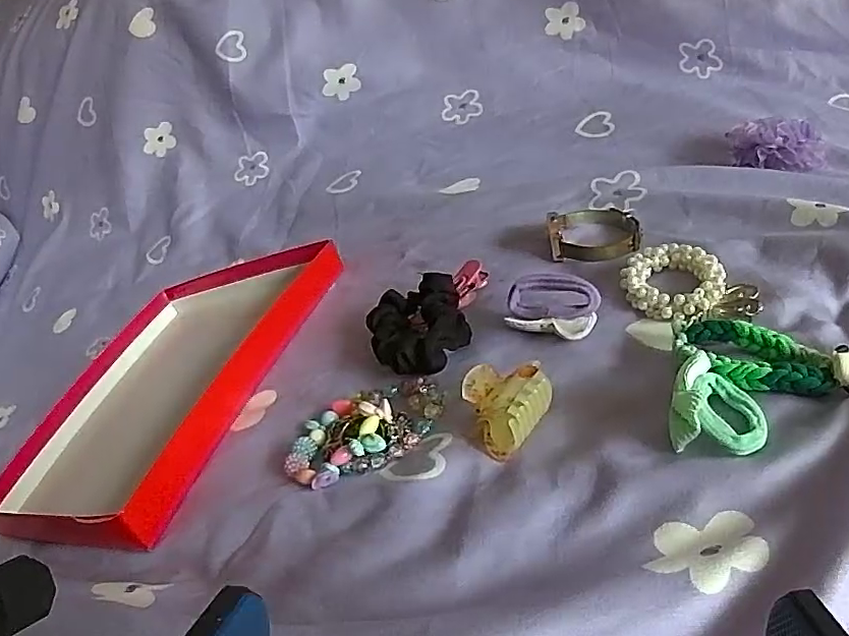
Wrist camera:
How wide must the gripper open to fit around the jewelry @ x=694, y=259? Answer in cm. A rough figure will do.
6 centimeters or so.
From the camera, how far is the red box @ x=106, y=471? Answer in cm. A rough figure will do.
That's 36 centimeters.
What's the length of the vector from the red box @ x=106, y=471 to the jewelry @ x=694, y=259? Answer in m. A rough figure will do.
Close to 0.40 meters.
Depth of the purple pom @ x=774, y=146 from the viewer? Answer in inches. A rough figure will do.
Depth: 16 inches.
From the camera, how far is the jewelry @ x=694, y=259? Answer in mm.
329 millimeters or so.
